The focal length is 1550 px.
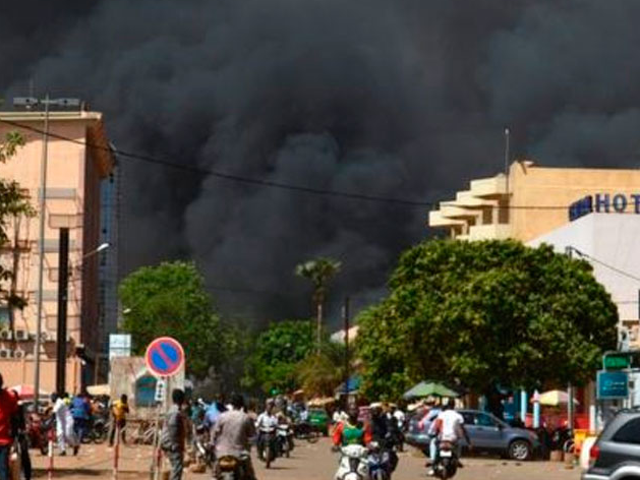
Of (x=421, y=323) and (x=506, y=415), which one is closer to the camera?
(x=421, y=323)

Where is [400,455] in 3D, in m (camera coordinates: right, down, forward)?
(2.77, 7.42, 53.48)

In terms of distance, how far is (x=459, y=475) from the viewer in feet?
128

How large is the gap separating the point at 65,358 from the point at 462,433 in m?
42.6

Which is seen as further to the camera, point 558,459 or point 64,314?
point 64,314

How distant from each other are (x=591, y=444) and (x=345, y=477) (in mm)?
3548

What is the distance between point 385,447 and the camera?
1128 inches

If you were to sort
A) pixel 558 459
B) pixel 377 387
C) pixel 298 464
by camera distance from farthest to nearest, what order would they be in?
pixel 377 387, pixel 558 459, pixel 298 464

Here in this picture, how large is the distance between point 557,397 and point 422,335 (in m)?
7.83

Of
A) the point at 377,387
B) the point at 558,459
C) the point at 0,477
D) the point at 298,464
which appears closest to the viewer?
the point at 0,477

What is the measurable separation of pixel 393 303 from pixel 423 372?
3416 mm

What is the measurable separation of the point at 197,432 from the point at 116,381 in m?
12.4

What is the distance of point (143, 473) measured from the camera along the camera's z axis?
35.1 meters

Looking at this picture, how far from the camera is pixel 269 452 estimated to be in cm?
4108

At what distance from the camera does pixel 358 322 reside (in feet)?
246

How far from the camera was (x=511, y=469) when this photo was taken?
1714 inches

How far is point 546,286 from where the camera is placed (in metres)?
61.0

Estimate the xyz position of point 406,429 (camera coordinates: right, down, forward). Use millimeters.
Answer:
(3089, 6788, 55498)

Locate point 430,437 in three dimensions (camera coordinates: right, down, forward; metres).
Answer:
(2.77, 4.96, 38.88)

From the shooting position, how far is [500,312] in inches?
2339

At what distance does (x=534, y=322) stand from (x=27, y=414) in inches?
1022

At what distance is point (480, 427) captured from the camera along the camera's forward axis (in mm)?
51321

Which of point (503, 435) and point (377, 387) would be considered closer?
point (503, 435)
